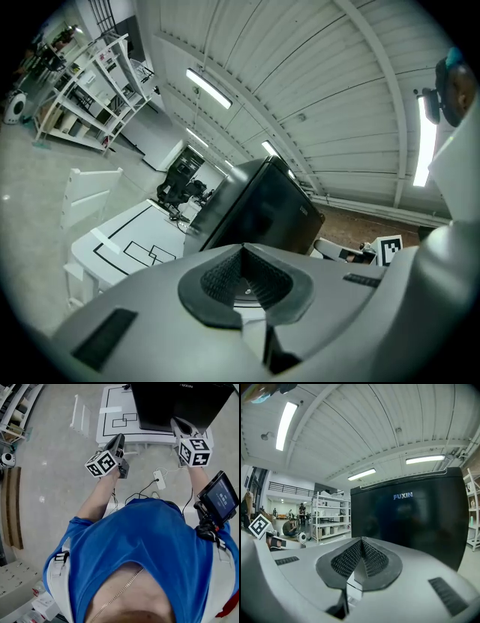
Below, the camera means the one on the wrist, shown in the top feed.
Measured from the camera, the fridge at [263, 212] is 0.317 m away.
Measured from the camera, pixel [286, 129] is 2.046 m away.
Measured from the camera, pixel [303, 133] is 1.868 m away.
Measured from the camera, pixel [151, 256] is 0.275 m away.
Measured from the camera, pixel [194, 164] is 4.166 m away.
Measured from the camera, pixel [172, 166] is 1.899 m away.
